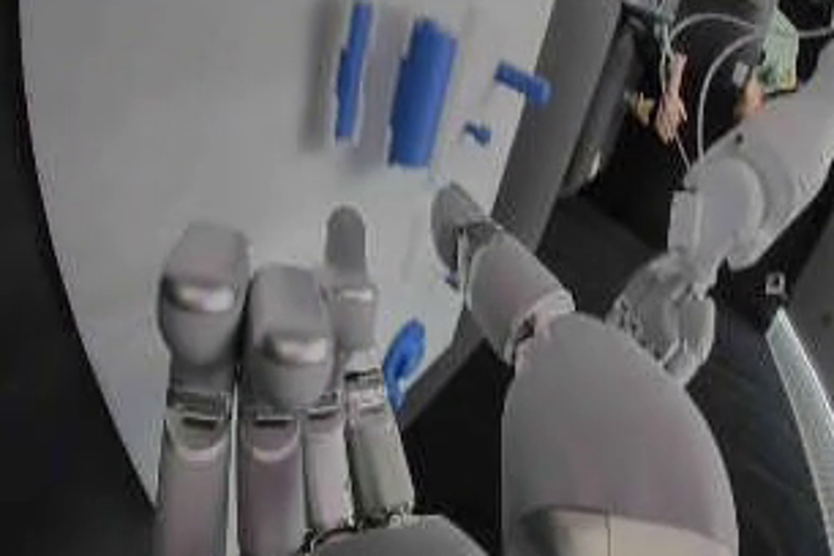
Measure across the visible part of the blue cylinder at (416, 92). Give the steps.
True size ≈ 2.7 cm
Edge pixels: (395, 88), (446, 99)
Size in pixels = √((446 - 395)² + (99 - 88)²) = 52 px
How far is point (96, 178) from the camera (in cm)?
9.1
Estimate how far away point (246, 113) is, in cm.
13.1
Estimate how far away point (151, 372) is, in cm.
14.1
